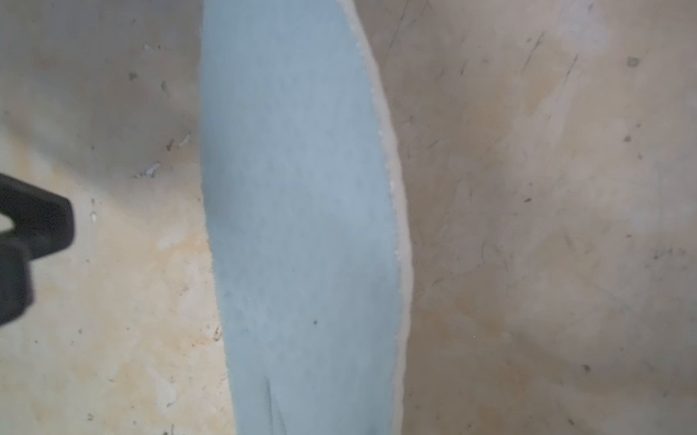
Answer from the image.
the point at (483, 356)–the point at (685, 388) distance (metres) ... 0.054
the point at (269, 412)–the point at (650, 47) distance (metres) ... 0.154
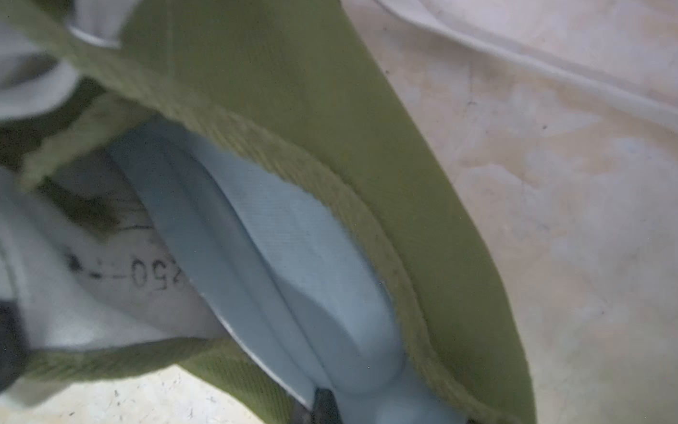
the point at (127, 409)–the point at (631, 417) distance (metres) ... 0.218
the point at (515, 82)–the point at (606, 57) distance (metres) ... 0.028
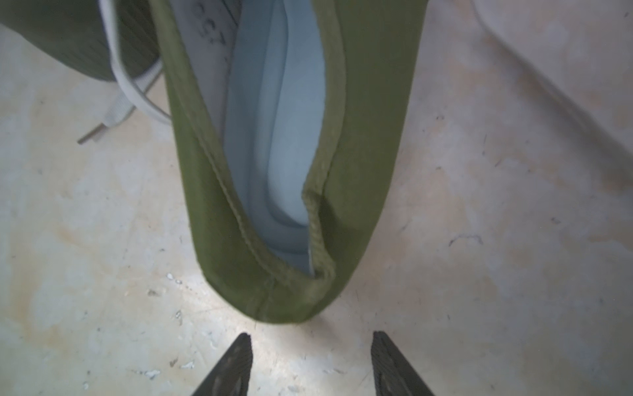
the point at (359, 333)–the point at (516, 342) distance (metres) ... 0.078
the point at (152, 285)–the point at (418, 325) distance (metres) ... 0.150
